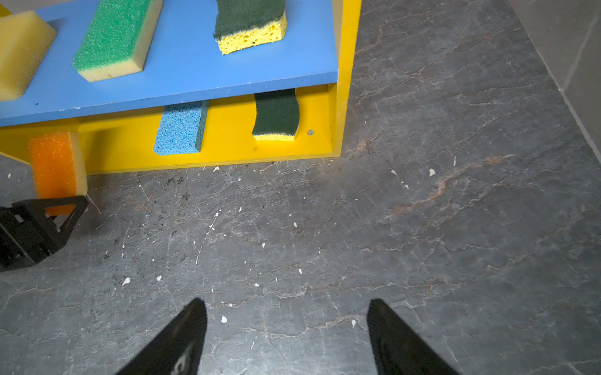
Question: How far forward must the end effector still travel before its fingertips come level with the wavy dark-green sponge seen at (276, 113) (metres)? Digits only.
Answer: 0.266

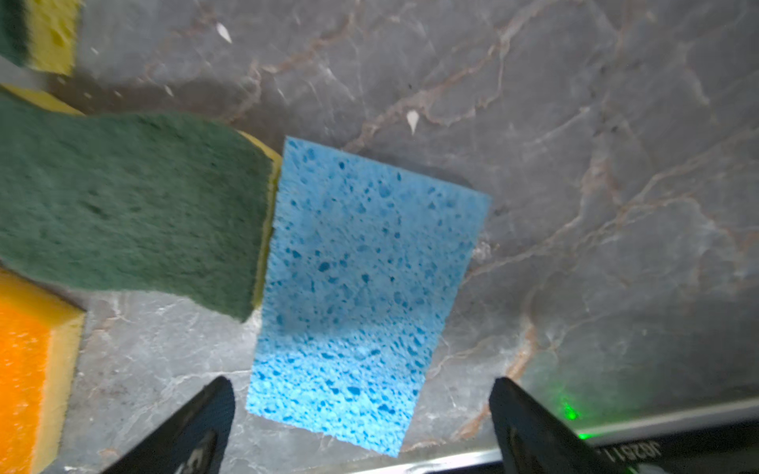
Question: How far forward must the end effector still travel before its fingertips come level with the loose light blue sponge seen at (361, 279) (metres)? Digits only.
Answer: 0.026

